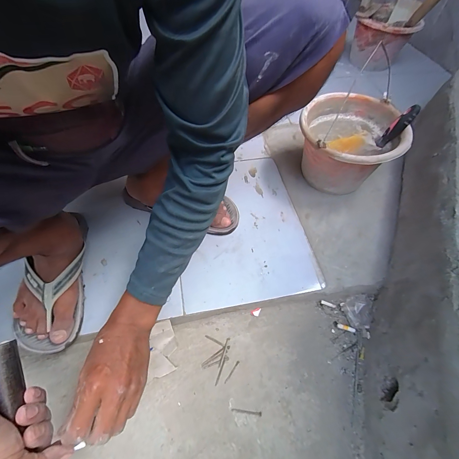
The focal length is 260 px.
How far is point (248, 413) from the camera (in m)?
0.418
